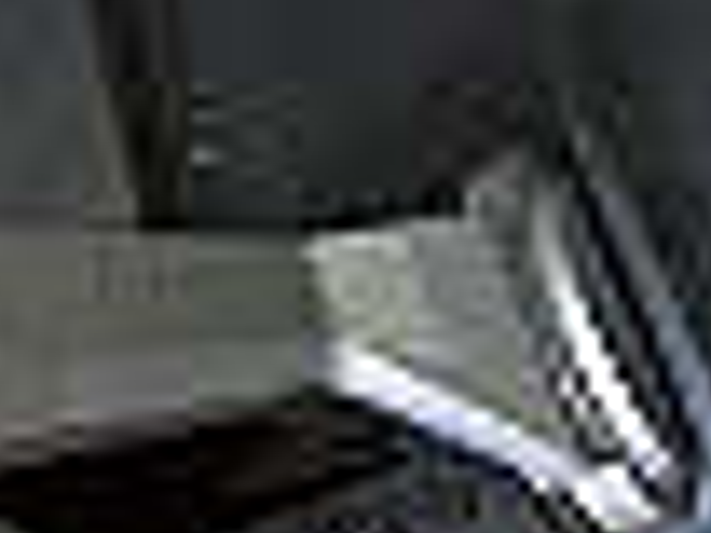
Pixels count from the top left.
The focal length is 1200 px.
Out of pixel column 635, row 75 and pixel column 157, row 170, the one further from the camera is pixel column 157, row 170.
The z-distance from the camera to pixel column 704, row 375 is 36.1 cm.
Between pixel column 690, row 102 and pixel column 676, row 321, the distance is 8.6 cm.
